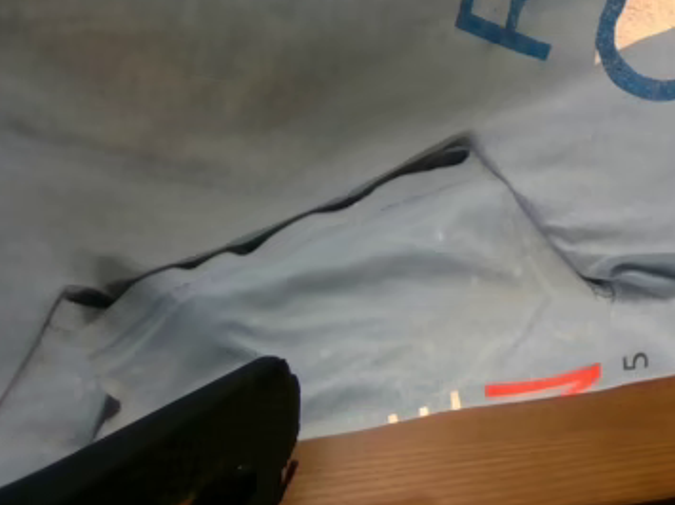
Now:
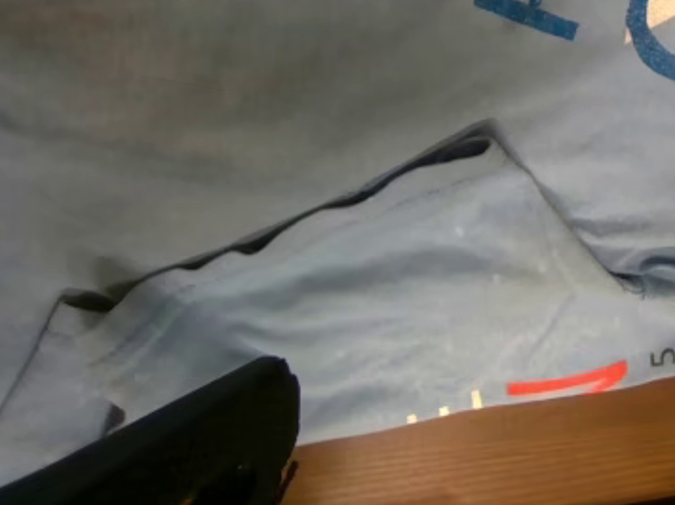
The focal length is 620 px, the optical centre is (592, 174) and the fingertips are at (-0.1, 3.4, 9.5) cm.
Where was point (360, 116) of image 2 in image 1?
[348, 127]
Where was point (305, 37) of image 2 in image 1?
[299, 54]
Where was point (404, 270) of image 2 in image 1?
[387, 272]
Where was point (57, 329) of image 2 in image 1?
[59, 324]
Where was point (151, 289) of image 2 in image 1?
[148, 287]
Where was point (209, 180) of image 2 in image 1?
[206, 184]
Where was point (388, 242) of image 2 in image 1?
[373, 245]
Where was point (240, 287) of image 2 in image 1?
[233, 287]
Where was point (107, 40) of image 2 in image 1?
[118, 55]
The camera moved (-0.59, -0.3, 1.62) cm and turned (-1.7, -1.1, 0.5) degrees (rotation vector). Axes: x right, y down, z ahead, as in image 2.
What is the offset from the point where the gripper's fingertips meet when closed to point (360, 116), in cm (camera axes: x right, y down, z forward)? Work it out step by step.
In image 1: (348, 127)
Lens distortion: small
With the camera's turn undone = (348, 127) rotated by (1.7, 1.1, -0.5) degrees = (361, 111)
Parallax in y = 111 - 116 = -5 px, too small to triangulate
Depth by eye ≈ 18.5 cm
Right of the camera = (x - centre x) · depth / focal length = (360 - 592) · 18.5 / 620 = -6.9 cm
Down from the camera = (y - centre y) · depth / focal length = (116 - 174) · 18.5 / 620 = -1.7 cm
From the fingertips = (right, down, depth) - fingertips = (-6.9, -1.7, 18.5) - (-0.1, 3.4, 9.5) = (-6.8, -5.1, 9.0) cm
If I closed now, would that point be between the fingertips? no
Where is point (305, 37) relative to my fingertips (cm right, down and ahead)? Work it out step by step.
In image 1: (299, 54)
Lens distortion: small
With the camera's turn undone = (299, 54) rotated by (1.7, 1.1, -0.5) degrees = (311, 38)
Parallax in x = 311 - 305 = 6 px, too small to triangulate
Depth by eye ≈ 16.7 cm
Right of the camera = (x - centre x) · depth / focal length = (305 - 592) · 16.7 / 620 = -7.7 cm
Down from the camera = (y - centre y) · depth / focal length = (37 - 174) · 16.7 / 620 = -3.7 cm
From the fingertips = (right, down, depth) - fingertips = (-7.7, -3.7, 16.7) - (-0.1, 3.4, 9.5) = (-7.6, -7.1, 7.2) cm
If I closed now, would that point be between the fingertips? no
